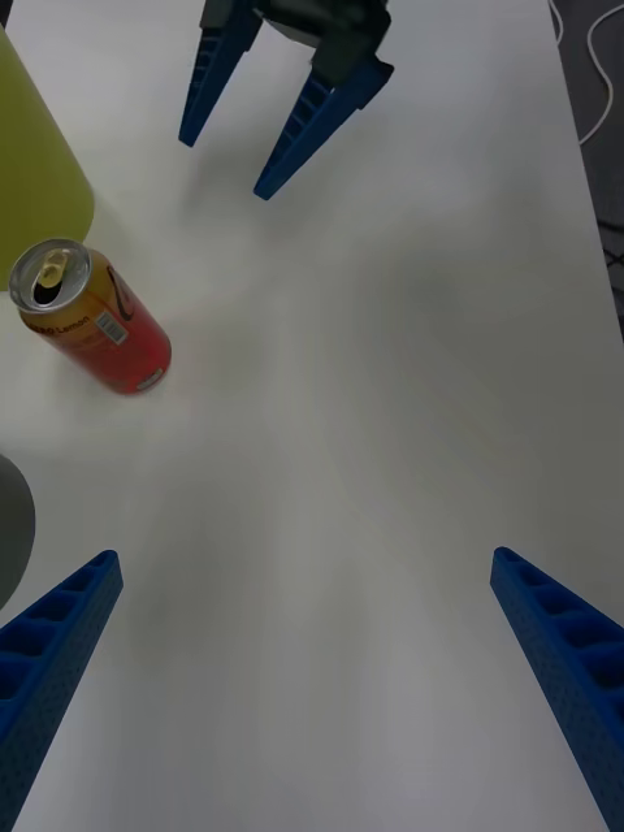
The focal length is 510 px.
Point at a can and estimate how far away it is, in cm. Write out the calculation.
Position in the image: (87, 334)
Edges: (63, 354), (120, 278)
Size in pixels = sqrt((120 - 63)^2 + (354 - 278)^2) = 95 px
Physical size ≈ 6.3 cm
Depth = focal length * physical size / size in pixels = 510 * 6.3 / 95 = 33.8 cm
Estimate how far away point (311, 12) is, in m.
0.27
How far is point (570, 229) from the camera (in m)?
0.40
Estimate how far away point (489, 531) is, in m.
0.34
